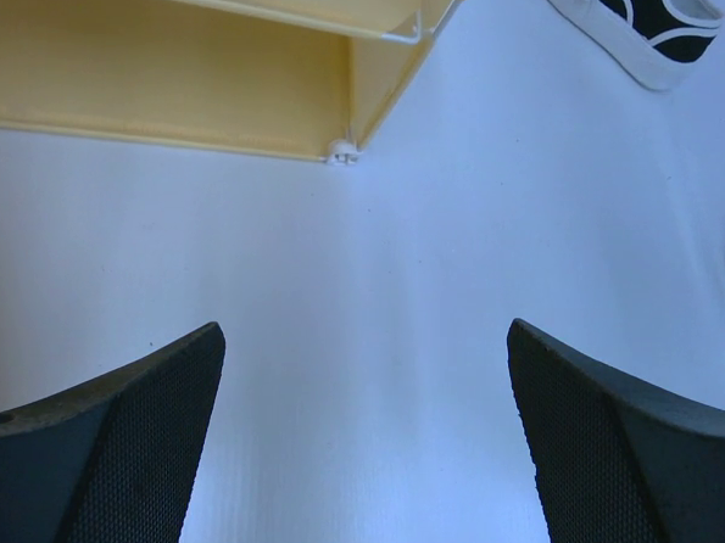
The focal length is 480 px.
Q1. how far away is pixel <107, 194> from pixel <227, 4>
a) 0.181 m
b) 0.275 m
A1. a

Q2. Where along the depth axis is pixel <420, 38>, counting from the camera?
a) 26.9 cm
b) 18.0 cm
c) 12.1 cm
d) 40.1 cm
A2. a

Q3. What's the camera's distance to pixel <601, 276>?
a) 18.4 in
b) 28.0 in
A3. a

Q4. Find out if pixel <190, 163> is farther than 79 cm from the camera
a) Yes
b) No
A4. b

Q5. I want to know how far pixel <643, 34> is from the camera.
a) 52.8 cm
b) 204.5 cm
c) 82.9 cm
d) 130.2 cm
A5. a

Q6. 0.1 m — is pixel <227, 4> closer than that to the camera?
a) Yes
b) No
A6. b

